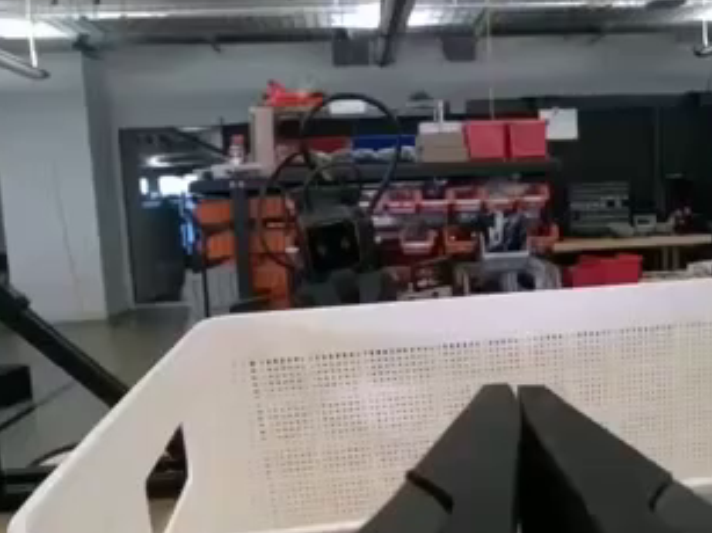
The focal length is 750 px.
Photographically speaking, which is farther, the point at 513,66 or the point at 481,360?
the point at 513,66

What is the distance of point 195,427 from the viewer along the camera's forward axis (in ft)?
1.084

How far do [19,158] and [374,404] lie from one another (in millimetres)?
5714

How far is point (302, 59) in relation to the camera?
5.192 meters

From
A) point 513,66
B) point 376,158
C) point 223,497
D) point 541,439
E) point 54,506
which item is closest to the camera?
point 541,439

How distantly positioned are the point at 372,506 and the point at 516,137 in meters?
1.999

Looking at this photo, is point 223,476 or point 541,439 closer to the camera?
point 541,439

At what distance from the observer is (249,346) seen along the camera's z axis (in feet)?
1.323

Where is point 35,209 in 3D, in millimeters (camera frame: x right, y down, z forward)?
(-2237, -397, 5564)

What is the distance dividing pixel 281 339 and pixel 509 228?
6.422ft

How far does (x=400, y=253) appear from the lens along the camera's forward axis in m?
2.366

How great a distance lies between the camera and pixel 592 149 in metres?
4.395

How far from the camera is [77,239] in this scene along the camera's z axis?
5538mm

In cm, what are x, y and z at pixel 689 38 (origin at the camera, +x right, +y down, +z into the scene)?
(215.0, -147.2, 464.7)

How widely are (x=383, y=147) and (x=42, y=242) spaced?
151.88 inches

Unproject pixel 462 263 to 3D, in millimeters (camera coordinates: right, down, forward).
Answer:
(338, -10, 2327)

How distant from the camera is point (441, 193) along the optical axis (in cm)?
232.6

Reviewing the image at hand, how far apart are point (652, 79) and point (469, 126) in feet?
9.926

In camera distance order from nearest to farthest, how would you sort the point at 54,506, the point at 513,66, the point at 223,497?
the point at 54,506, the point at 223,497, the point at 513,66

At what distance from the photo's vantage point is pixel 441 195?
2.325 meters

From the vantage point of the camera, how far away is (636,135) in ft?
14.312

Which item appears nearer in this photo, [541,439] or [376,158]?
[541,439]

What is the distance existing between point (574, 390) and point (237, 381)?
0.609 ft
